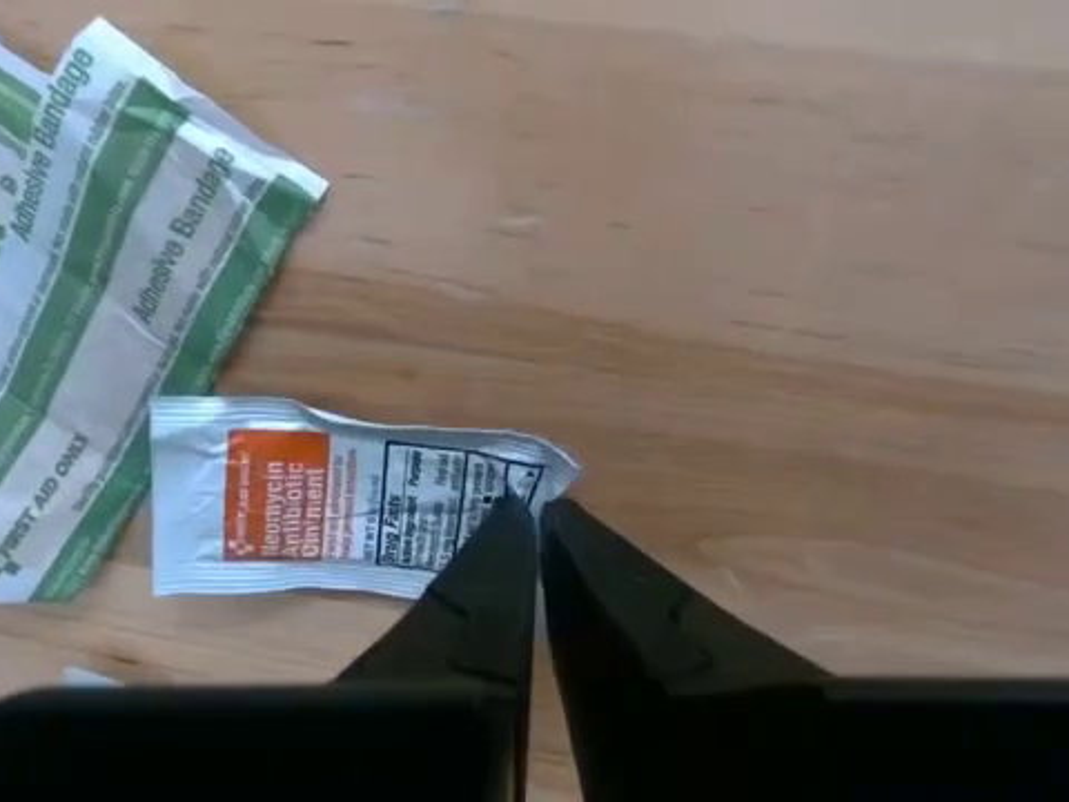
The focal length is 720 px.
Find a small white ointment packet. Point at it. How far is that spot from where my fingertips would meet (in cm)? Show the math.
Where the fingertips would meet: pixel (547, 525), depth ≈ 10.9 cm
Small white ointment packet: pixel (335, 506), depth ≈ 10.2 cm
Ahead = object depth - fingertip depth = 10.2 - 10.9 = -0.7 cm
Right of the fingertips ≈ -3.1 cm
Down from the fingertips ≈ -0.4 cm
Distance = √(ahead² + right² + down²) = √((-0.7)² + (-3.1)² + (-0.4)²) = 3.2 cm
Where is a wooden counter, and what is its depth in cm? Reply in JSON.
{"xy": [820, 246], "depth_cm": 8.5}
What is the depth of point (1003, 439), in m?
0.090
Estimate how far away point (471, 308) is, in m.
0.091
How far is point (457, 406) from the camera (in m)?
0.095
